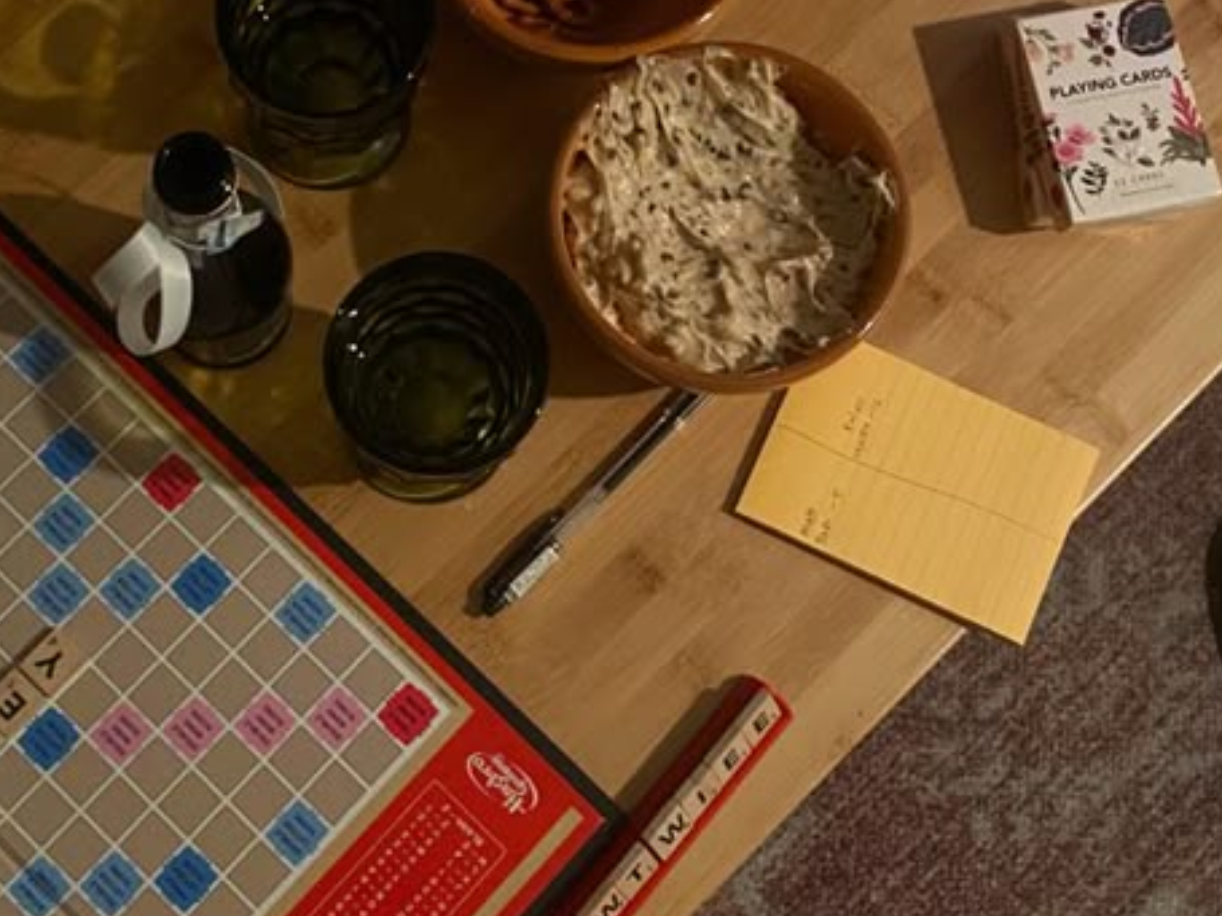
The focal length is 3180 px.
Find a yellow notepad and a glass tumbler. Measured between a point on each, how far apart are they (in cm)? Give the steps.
Yellow notepad: at (922, 487), depth ≈ 120.0 cm
Glass tumbler: at (326, 44), depth ≈ 123.1 cm
Gap across the image ≈ 28.3 cm
Depth gap = 123.1 − 120.0 = 3.1 cm
Total distance = √(gap across the image² + depth gap²) = √(28.3² + 3.1²) = 28.5 cm
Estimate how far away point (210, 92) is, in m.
1.23
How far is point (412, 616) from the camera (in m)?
1.18
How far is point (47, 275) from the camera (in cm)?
121.1
